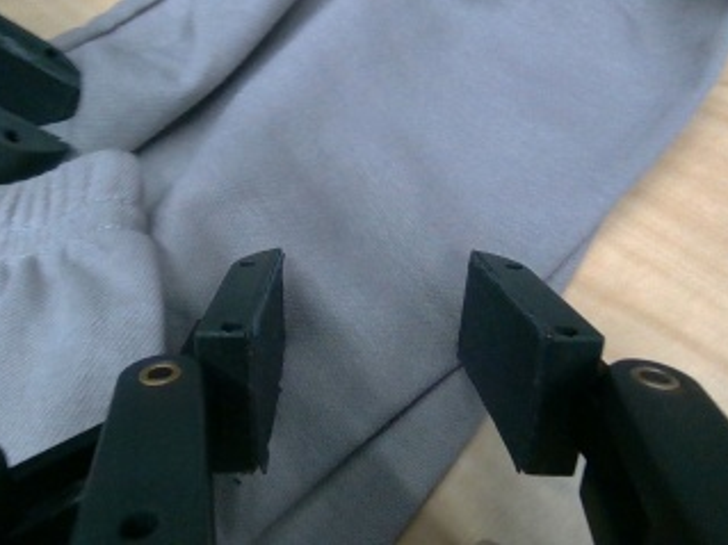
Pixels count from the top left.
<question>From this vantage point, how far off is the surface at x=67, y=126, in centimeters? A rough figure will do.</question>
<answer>13 centimeters</answer>
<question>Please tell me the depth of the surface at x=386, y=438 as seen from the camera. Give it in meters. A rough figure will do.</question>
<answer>0.09 meters</answer>
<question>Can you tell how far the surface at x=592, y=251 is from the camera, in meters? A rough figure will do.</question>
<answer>0.13 meters</answer>
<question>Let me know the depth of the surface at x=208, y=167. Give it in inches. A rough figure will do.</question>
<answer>5 inches</answer>
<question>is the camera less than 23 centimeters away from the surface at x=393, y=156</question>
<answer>Yes</answer>
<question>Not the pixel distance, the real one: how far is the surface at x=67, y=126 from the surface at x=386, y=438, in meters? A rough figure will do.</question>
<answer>0.12 meters</answer>
